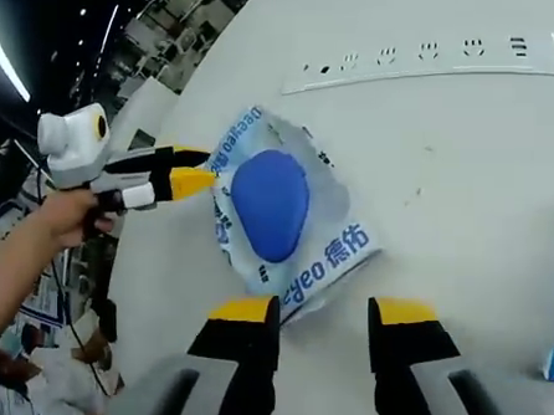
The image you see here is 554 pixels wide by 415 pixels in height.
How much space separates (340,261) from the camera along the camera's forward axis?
0.151 meters

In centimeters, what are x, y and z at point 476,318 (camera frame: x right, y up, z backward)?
(10.4, -6.5, -10.4)

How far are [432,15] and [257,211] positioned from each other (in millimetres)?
270

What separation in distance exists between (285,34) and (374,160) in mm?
320

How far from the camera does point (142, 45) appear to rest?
13.943ft

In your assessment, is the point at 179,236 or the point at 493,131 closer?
the point at 493,131

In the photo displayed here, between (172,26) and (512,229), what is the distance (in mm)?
5725

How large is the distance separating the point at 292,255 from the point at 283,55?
0.294 metres

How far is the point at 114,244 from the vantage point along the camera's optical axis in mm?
1745

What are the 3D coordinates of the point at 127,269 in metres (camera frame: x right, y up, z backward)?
(-0.314, -0.132, -0.473)

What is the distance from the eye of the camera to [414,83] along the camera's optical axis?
7.02 inches

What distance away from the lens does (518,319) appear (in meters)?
0.086

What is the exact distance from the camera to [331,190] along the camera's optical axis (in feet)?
0.586

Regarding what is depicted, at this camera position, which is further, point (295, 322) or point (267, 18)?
point (267, 18)

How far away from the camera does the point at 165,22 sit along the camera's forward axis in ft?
12.884

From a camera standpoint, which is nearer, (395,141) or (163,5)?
(395,141)

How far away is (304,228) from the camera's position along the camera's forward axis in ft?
0.624

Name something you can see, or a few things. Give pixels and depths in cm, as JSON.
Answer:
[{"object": "power strip", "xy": [431, 62], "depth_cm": 17.1}]
